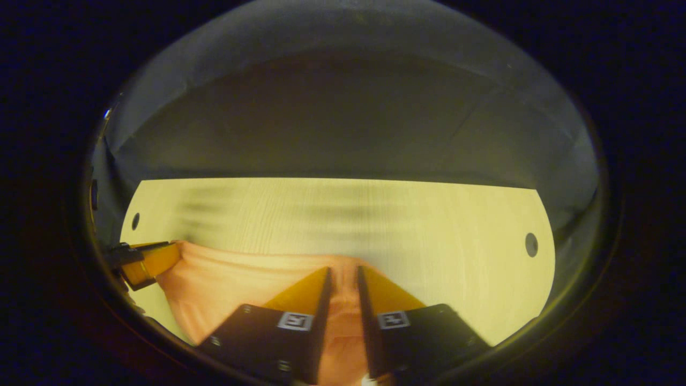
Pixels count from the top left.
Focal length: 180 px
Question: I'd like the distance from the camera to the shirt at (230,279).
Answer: Approximately 16.0 centimeters

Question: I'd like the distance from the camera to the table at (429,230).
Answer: Approximately 22.1 centimeters

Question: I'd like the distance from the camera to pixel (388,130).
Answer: Approximately 19.0 centimeters

